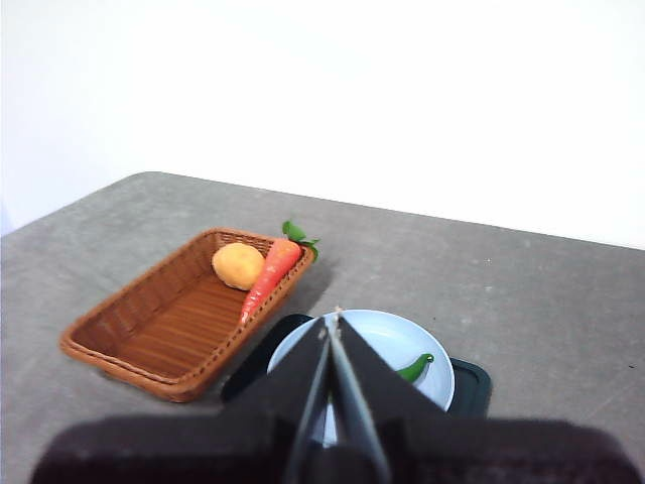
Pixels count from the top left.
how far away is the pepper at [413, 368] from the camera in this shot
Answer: In this image, the depth of the pepper at [413, 368] is roughly 0.486 metres.
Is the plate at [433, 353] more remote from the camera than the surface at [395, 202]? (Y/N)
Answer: N
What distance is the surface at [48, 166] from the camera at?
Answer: The estimated depth of the surface at [48, 166] from the camera is 1.181 metres.
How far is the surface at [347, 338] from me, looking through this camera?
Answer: Measured from the camera, the surface at [347, 338] is 0.112 metres away.
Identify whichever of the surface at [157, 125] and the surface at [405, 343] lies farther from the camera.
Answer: From the camera's viewpoint, the farther of the surface at [157, 125] and the surface at [405, 343] is the surface at [157, 125].
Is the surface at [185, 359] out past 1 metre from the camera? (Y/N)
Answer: N
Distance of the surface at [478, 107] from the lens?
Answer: The range from the camera to the surface at [478, 107] is 0.722 metres.
